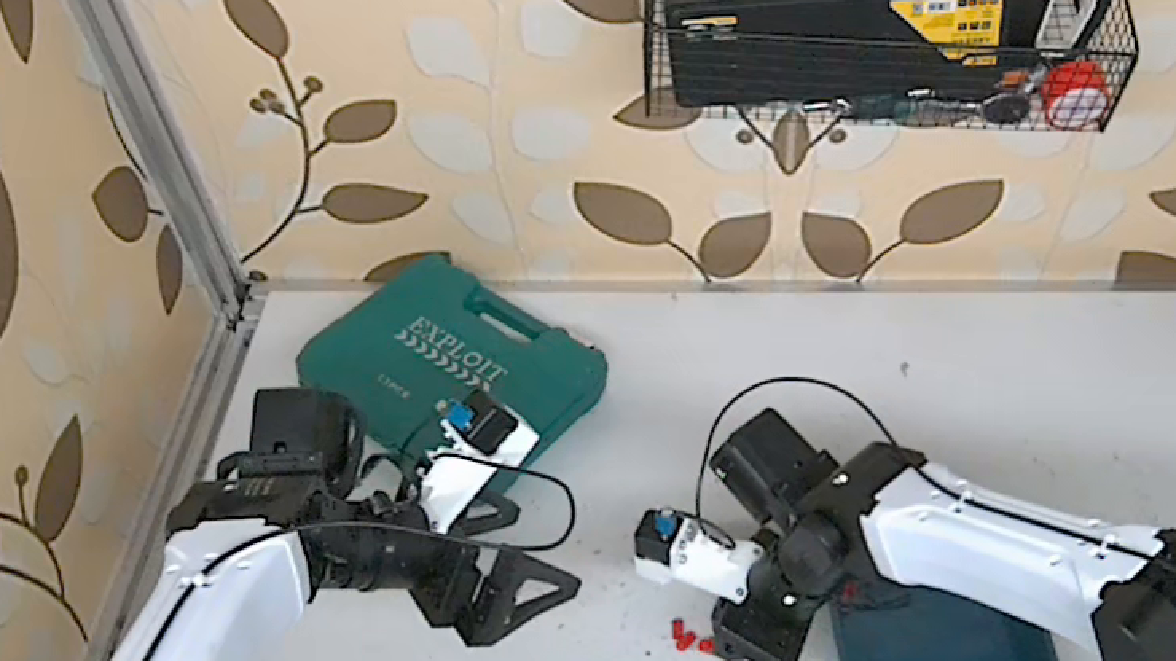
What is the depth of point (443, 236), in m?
1.210
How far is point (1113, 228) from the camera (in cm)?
120.7
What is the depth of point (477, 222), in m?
1.205
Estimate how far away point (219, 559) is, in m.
0.577
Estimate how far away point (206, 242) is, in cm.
120.4
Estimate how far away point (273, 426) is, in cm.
70.6
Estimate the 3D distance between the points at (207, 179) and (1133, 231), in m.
0.940
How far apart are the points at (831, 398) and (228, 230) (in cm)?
73.1
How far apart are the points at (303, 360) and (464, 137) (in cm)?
26.1
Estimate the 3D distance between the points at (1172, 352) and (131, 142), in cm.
102.4
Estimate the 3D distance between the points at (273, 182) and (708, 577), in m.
0.637
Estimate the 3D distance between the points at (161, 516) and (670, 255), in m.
0.559
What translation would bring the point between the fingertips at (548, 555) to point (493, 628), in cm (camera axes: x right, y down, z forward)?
-2.3, 3.5, -9.3
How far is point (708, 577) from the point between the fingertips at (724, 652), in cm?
11.3
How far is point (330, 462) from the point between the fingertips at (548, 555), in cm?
18.3
